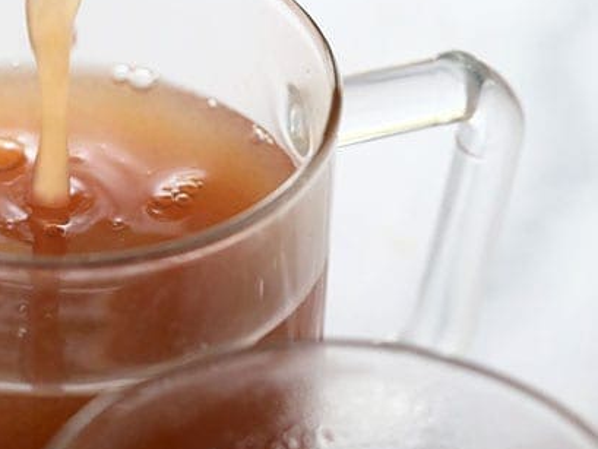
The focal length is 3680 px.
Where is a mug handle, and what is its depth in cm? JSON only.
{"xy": [465, 179], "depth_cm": 58.1}
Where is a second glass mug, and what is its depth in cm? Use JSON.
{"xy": [28, 328], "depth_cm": 51.3}
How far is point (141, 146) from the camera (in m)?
0.56
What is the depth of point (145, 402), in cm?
48.6
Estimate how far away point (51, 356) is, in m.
0.52
